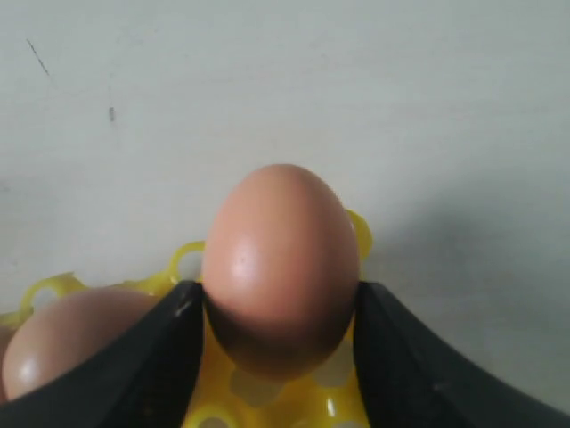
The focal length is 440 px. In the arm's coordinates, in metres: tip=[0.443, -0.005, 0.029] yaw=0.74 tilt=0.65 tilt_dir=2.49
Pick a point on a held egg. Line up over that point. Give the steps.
Held egg: at (280, 242)
Going straight down, the gripper lands at: (281, 311)
Gap right in the image ≈ 0.002 m
Gap up in the image ≈ 0.014 m
Image right, in the arm's axes = (cos(yaw), sin(yaw)) = (cos(0.74), sin(0.74)) = (0.738, 0.674)
Image up, in the arm's axes = (-sin(yaw), cos(yaw)) = (-0.674, 0.738)
Move = gap right × image right + gap up × image up = 0.002 × (0.738, 0.674) + 0.014 × (-0.674, 0.738) = (-0.008, 0.012) m
Target = tip + move = (0.443, -0.005) + (-0.008, 0.012) = (0.435, 0.007) m
Distance to move = √((-0.008)² + 0.012²) = 0.014 m
Lined up already (within 0.02 m)? 0.014 < 0.02, so yes
